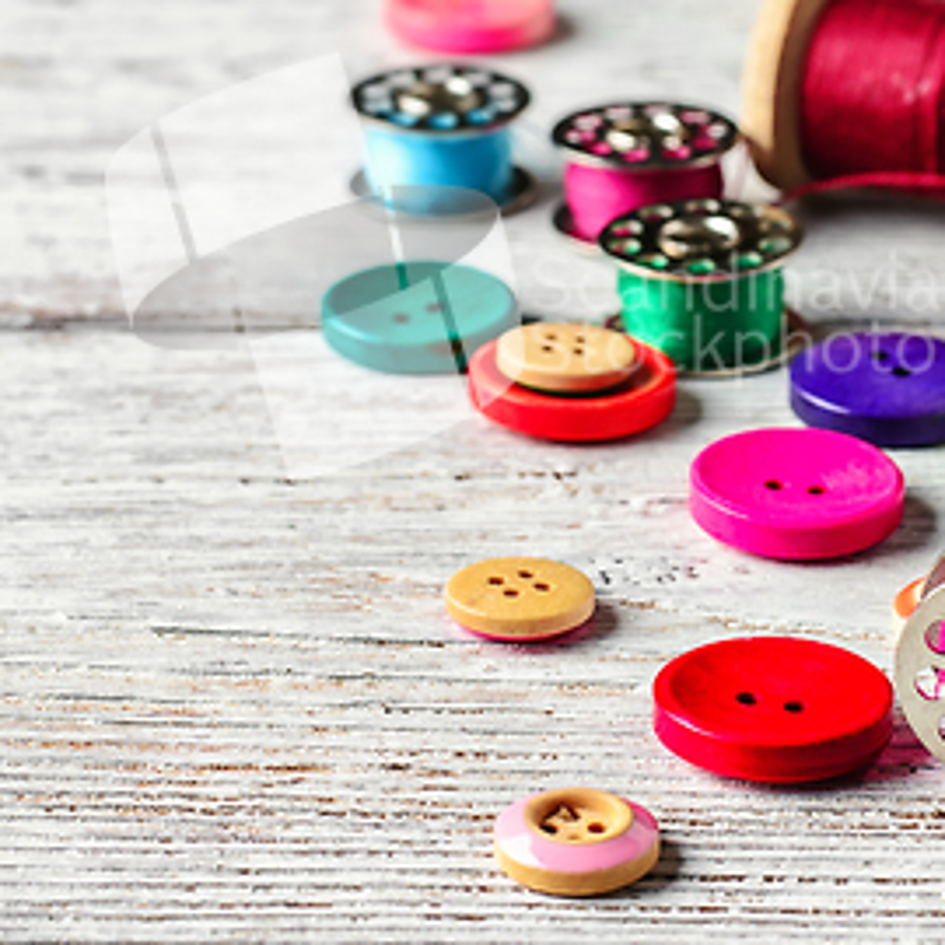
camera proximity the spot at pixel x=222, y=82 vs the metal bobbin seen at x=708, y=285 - the metal bobbin seen at x=708, y=285
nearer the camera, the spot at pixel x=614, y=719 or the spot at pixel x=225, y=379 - the spot at pixel x=614, y=719
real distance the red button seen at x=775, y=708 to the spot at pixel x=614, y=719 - 1.5 cm
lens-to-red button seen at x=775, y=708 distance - 29.0 cm
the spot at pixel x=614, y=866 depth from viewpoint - 27.9 cm
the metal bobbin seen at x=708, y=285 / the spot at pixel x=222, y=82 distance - 9.2 cm
